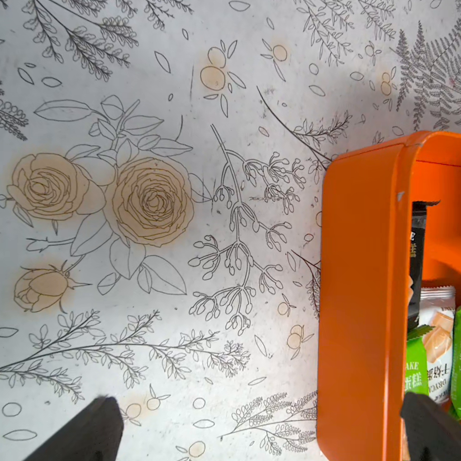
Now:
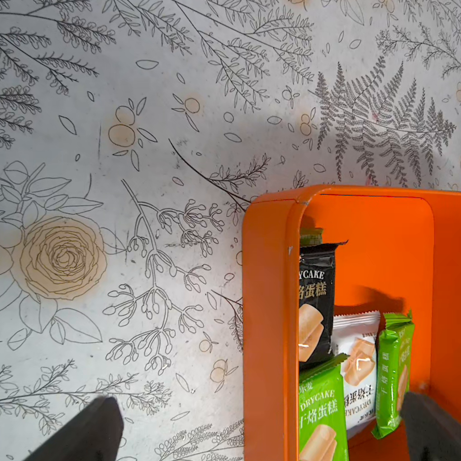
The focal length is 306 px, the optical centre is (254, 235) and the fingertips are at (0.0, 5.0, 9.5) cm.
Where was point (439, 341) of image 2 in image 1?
out of view
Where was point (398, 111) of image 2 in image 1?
out of view
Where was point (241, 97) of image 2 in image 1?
[326, 48]
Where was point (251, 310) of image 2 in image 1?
[331, 273]
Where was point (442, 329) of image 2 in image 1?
out of view
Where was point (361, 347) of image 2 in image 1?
[440, 321]
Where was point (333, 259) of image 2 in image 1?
[424, 219]
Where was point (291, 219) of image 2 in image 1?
[401, 163]
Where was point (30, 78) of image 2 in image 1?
[129, 9]
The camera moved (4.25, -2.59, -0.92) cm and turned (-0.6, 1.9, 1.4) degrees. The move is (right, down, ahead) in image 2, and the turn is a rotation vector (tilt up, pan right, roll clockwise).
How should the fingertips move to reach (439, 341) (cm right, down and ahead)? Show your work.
In image 1: out of view, so can't triangulate
Depth ≈ 26.9 cm
Right of the camera ≈ 16.3 cm
Down from the camera ≈ 8.7 cm
From the fingertips = (right, down, depth) - fingertips = (16.3, 8.7, 26.9) - (0.0, 5.0, 9.5) = (16.3, 3.7, 17.4) cm
Between the fingers? no
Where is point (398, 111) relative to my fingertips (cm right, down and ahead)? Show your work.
In image 1: out of view, so can't triangulate
Depth ≈ 25.2 cm
Right of the camera ≈ 11.9 cm
Down from the camera ≈ -9.5 cm
From the fingertips = (right, down, depth) - fingertips = (11.9, -9.5, 25.2) - (0.0, 5.0, 9.5) = (11.9, -14.5, 15.7) cm
Between the fingers? no
